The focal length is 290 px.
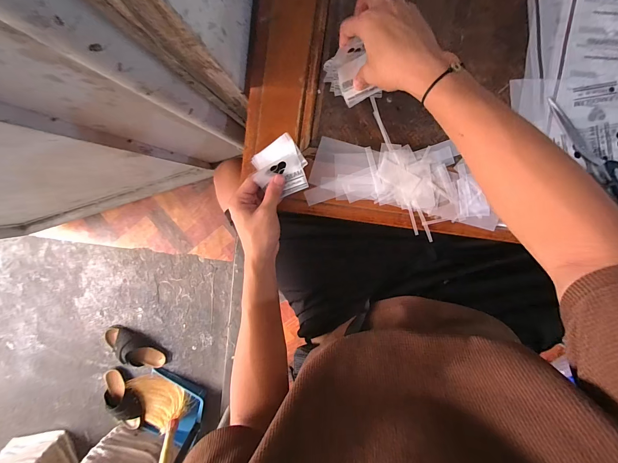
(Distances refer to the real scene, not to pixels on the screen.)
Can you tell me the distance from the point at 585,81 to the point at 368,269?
40.7 cm

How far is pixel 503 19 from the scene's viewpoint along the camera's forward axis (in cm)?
42.4

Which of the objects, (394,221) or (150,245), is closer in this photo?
(394,221)

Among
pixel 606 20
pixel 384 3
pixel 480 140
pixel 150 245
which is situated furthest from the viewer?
pixel 150 245

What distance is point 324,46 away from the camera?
0.424 metres

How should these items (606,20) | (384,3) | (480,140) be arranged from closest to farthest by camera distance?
(480,140), (384,3), (606,20)

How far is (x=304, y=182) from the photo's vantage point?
0.416 metres

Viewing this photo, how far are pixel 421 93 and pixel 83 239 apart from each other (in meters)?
1.300

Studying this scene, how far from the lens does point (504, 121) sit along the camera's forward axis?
274 millimetres

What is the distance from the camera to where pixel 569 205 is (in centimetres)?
25.0

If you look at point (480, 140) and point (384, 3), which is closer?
point (480, 140)

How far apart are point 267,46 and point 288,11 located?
0.054 m

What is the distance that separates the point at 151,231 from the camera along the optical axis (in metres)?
1.116

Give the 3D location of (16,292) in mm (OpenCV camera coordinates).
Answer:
(-1190, 249, 1171)

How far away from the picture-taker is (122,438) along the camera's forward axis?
112.5cm

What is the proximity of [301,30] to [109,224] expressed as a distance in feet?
3.480

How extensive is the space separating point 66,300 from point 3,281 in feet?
0.914

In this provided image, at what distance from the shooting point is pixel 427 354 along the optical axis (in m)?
0.325

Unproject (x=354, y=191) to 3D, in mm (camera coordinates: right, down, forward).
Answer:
(69, -61, 441)

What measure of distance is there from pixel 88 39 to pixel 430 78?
311mm

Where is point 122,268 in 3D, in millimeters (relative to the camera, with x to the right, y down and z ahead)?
(-731, 145, 1131)

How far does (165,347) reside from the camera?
1.152m

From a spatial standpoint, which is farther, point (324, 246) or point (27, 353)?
point (27, 353)
